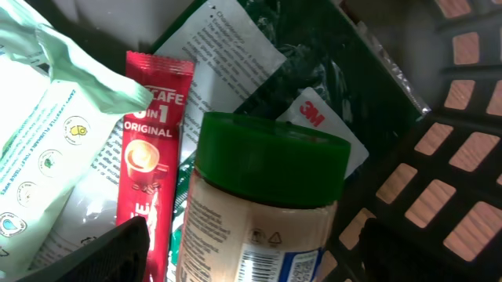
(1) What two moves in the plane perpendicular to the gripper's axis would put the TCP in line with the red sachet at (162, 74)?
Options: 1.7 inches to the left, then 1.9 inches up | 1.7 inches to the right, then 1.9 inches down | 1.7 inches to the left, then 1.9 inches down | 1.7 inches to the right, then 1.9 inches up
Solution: 1.7 inches to the left, then 1.9 inches up
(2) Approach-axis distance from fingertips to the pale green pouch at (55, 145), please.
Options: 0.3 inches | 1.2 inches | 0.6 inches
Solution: 1.2 inches
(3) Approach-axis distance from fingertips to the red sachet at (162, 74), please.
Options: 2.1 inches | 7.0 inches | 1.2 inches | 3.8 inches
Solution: 2.1 inches
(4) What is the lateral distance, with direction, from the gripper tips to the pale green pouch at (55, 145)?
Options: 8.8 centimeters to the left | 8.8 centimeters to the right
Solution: 8.8 centimeters to the left
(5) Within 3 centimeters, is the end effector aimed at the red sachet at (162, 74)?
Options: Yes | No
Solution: No
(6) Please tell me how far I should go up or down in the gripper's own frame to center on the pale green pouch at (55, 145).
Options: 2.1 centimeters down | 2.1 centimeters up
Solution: 2.1 centimeters up
